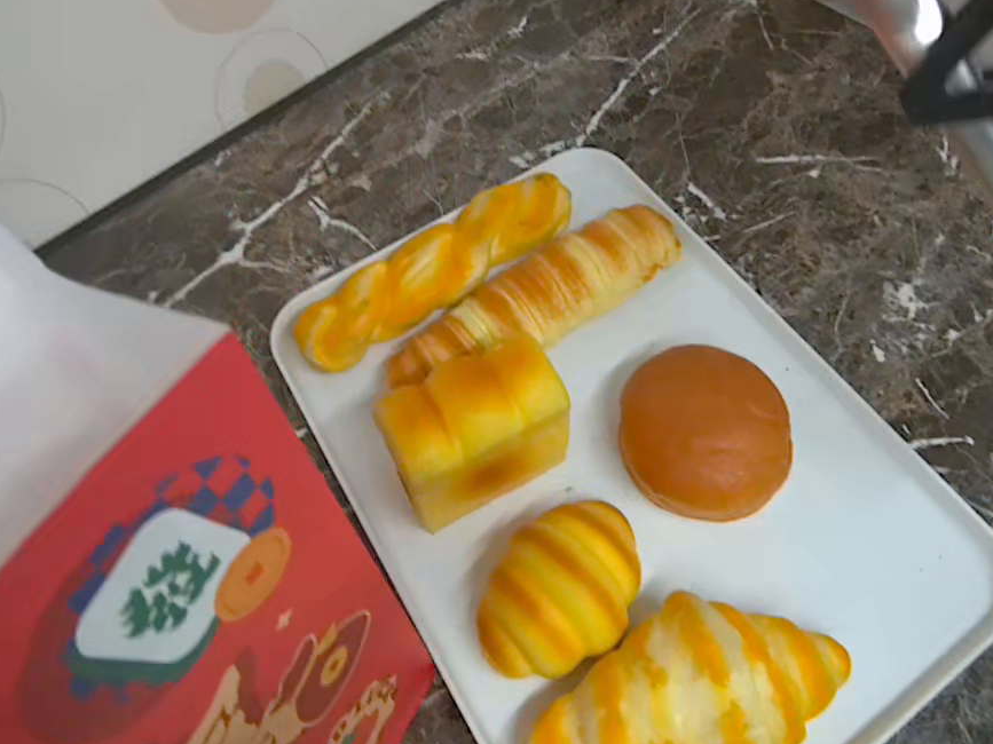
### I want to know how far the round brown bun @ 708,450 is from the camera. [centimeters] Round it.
About 39cm.

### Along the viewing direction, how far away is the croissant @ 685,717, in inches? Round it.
About 13in.

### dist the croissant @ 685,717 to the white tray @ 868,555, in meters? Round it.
About 0.14m.

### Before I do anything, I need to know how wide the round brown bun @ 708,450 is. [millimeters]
About 88mm.

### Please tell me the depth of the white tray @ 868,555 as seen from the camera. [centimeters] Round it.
About 40cm.

